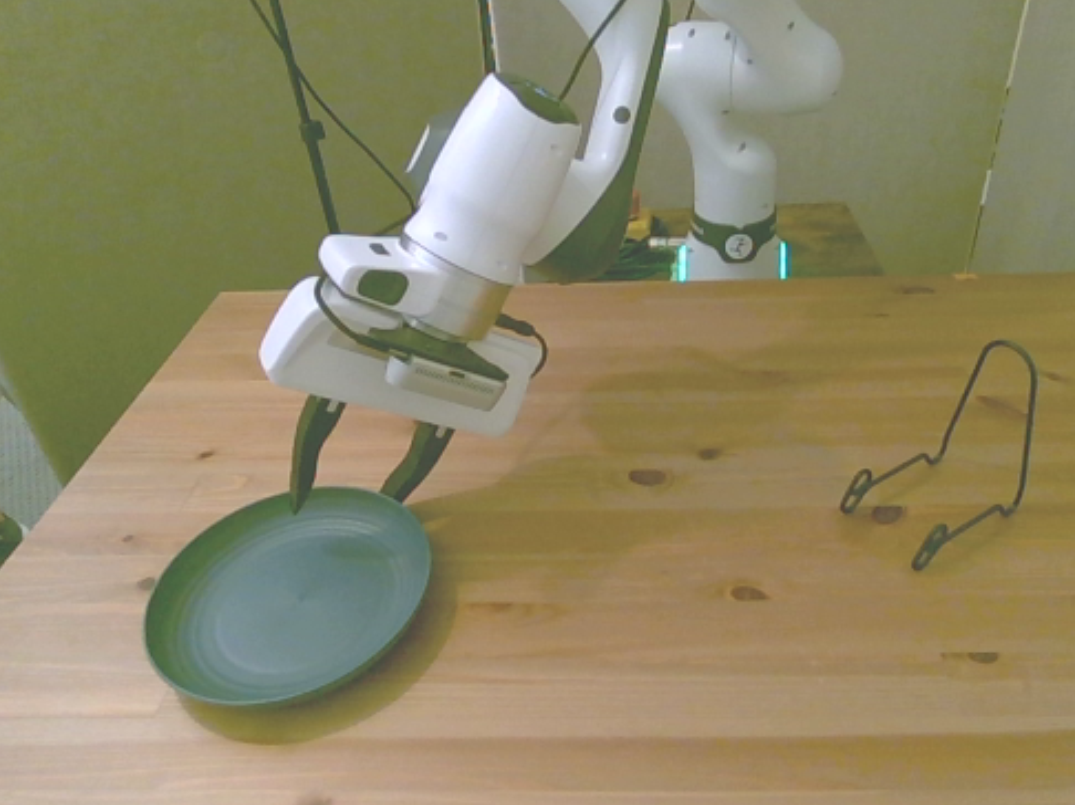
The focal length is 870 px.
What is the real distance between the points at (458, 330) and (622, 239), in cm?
16.6
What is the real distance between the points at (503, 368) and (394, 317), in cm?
10.9
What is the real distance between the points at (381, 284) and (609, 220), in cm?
19.7
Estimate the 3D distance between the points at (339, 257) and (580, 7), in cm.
30.4
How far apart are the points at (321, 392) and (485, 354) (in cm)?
12.1
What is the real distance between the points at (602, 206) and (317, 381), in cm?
25.3
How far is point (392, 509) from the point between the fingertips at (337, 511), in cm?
4.1
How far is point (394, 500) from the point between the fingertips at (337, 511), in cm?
4.3
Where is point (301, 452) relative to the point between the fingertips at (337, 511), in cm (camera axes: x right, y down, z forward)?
-1.0, -5.1, -4.7
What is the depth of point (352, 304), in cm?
56.9
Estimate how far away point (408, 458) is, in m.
0.673
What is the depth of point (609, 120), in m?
0.708
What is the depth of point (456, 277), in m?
0.586
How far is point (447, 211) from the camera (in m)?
0.583
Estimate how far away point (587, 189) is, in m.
0.682
